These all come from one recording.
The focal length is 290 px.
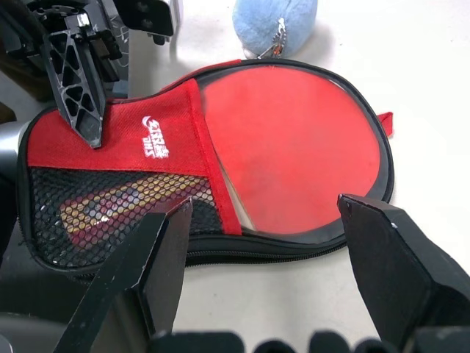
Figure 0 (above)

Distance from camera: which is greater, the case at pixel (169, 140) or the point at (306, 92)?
the point at (306, 92)

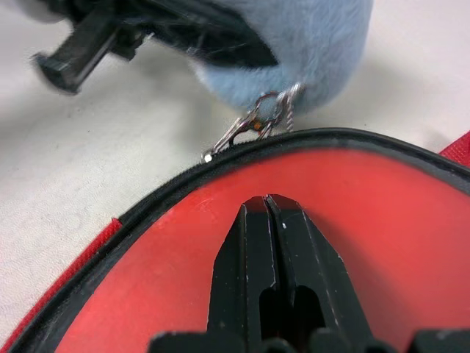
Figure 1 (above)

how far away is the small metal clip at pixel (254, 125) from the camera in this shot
12.6 centimeters

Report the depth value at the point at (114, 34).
11.3 centimeters

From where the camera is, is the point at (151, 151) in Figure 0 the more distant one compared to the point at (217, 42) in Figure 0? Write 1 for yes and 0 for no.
0

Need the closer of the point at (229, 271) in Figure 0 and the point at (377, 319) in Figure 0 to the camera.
the point at (377, 319) in Figure 0

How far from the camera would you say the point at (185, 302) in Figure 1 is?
9.1 centimeters

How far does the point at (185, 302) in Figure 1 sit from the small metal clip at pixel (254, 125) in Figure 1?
7.5 centimeters

